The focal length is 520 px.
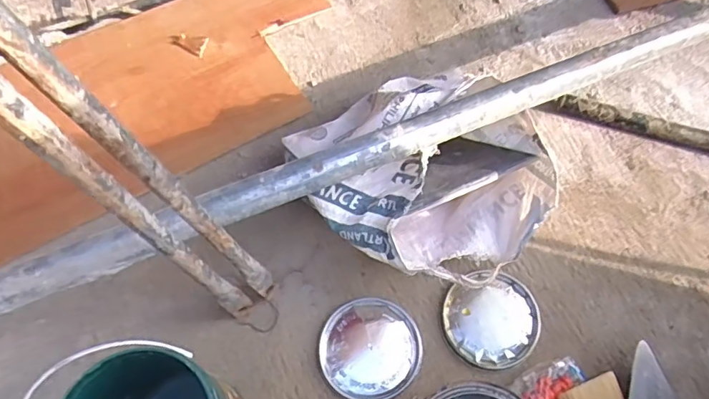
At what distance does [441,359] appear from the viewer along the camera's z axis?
757mm

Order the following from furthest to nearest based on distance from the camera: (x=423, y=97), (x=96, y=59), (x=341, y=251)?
(x=96, y=59)
(x=341, y=251)
(x=423, y=97)

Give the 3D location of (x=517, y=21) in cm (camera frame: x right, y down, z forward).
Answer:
(31.7, -34.6, 98.8)

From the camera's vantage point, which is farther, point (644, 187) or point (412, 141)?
point (644, 187)

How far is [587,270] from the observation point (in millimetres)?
810

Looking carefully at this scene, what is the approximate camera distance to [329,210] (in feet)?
2.408

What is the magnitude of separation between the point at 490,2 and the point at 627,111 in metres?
0.342

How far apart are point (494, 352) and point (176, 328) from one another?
477 millimetres

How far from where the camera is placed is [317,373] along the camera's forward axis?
2.475 feet

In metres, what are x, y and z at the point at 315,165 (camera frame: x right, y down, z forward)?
(-0.048, -0.043, 0.653)

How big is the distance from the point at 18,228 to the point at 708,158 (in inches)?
45.91

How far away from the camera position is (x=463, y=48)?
97.9cm

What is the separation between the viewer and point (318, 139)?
2.611 feet

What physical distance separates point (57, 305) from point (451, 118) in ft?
2.069

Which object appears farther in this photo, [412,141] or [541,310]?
[541,310]

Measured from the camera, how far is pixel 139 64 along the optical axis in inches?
38.32

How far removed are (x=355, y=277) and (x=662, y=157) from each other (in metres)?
0.571

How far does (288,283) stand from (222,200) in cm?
22.3

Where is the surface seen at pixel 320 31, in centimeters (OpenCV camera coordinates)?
(-6.3, -32.3, 100.0)

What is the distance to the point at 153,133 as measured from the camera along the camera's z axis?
92.1 centimetres

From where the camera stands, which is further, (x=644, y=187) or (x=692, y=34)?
(x=644, y=187)

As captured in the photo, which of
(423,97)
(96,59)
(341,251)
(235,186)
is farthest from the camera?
(96,59)

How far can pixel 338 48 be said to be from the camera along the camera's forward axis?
97.8 cm
